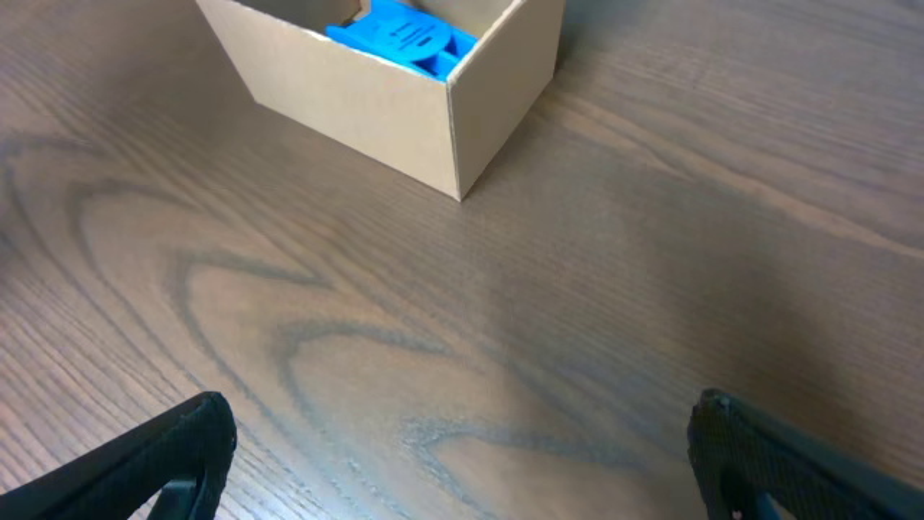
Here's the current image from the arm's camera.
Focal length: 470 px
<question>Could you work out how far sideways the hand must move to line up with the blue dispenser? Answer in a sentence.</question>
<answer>For the fingers to line up with the blue dispenser, the hand should shift 4.5 cm left.</answer>
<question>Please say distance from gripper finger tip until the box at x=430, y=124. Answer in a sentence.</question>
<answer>The box is located 19.7 cm from the end effector's fingertips.</answer>
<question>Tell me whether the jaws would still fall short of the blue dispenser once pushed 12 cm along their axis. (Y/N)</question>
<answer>Y</answer>
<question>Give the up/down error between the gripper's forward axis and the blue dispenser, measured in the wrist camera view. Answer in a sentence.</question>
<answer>Aligning the fingers with the blue dispenser, as seen in the wrist camera, takes a vertical move of 7.9 cm up.</answer>
